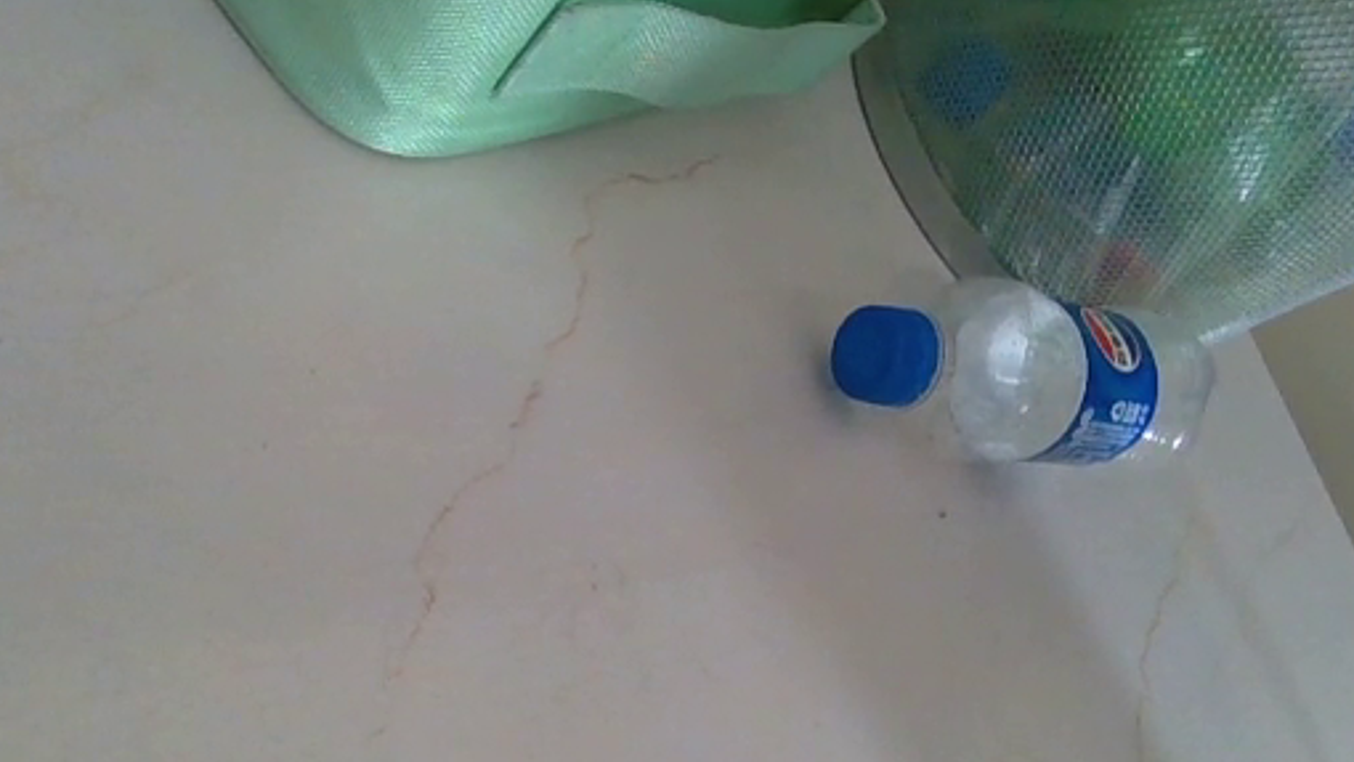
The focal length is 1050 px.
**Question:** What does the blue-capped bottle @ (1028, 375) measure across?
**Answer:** 5.5cm

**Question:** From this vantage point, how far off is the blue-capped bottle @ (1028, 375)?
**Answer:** 32.6cm

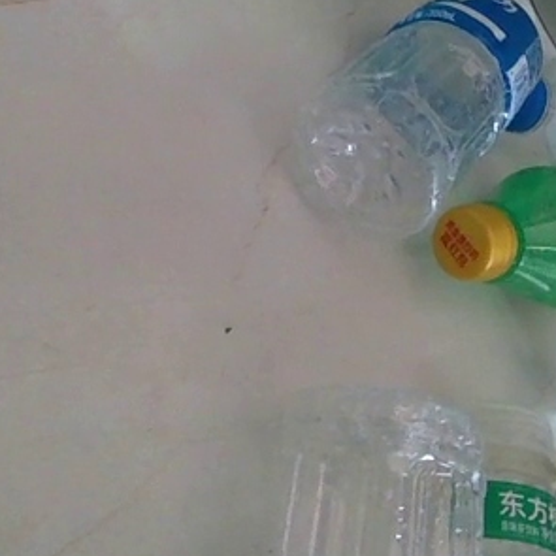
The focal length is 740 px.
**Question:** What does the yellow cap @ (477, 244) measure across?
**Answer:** 3.1cm

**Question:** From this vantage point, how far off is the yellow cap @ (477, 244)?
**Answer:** 27.9cm

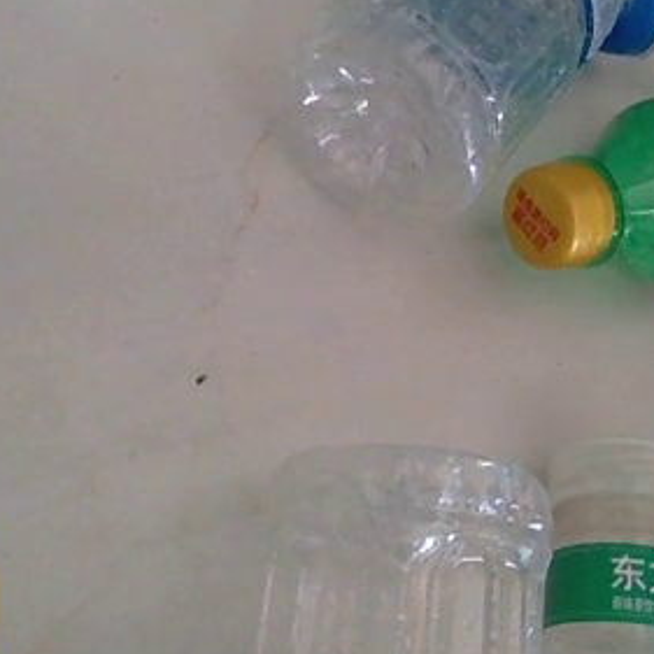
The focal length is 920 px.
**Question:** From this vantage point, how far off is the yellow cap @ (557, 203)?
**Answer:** 24.8cm

